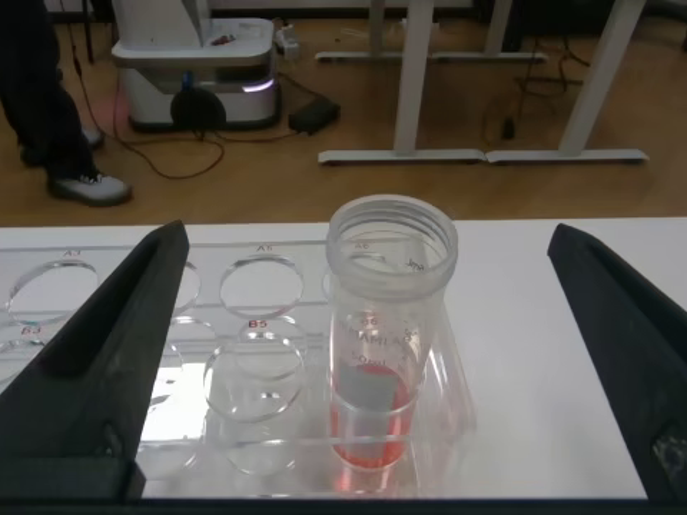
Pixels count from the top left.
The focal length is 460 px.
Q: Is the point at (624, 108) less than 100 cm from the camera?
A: No.
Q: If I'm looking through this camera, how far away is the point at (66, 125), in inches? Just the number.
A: 54.8
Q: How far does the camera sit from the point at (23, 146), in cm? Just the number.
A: 151.6
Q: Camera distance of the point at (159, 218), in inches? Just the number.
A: 55.0
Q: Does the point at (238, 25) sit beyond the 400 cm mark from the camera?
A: No.
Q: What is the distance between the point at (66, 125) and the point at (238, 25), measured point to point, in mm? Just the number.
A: 796
